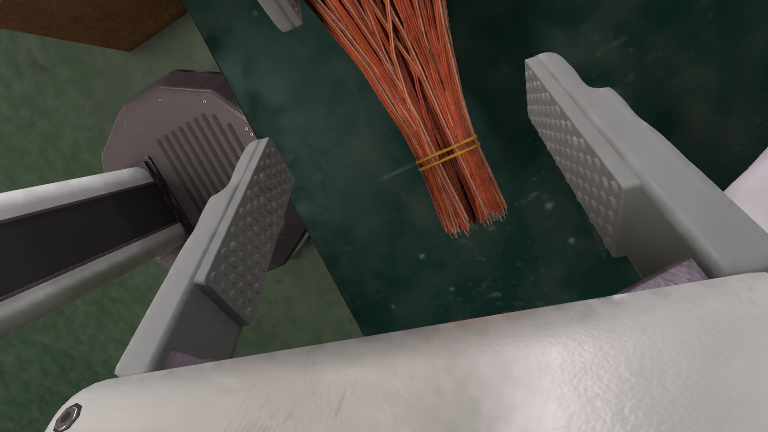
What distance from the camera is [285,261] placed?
985 mm

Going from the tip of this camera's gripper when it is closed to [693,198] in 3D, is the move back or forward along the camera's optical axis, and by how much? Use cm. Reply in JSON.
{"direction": "back", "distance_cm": 7.8}

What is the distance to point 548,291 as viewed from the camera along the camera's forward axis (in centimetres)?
30.9

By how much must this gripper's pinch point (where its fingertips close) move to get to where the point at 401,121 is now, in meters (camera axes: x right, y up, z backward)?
(0.004, 0.012, -0.043)

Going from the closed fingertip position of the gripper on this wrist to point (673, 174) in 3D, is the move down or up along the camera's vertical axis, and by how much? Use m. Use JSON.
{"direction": "down", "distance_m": 0.027}

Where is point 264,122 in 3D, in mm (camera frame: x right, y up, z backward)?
(-97, 76, -302)

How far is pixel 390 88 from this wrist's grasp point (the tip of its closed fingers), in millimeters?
45

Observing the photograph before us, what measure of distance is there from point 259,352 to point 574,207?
1260 millimetres

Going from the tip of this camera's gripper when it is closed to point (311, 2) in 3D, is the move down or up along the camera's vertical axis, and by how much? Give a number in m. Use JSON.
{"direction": "up", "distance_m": 0.059}

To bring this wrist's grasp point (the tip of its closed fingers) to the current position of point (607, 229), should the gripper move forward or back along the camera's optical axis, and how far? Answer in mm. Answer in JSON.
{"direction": "back", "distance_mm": 59}

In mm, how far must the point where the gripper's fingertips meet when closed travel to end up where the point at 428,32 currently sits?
57

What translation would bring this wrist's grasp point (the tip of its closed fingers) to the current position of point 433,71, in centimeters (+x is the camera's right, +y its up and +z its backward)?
(1.8, 3.3, -3.2)

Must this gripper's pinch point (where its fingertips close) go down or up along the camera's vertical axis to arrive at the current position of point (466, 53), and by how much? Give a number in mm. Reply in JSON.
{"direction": "up", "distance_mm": 82}

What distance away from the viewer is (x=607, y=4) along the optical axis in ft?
0.814

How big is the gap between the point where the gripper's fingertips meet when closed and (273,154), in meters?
0.048

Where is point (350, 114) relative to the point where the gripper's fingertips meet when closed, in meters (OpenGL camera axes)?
(-0.031, 0.044, -0.149)

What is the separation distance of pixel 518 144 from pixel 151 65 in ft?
3.816

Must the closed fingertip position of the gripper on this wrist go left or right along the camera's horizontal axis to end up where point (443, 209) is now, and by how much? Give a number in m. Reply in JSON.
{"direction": "right", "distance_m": 0.026}

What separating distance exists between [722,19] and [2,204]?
0.877 meters

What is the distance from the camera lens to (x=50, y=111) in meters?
1.151
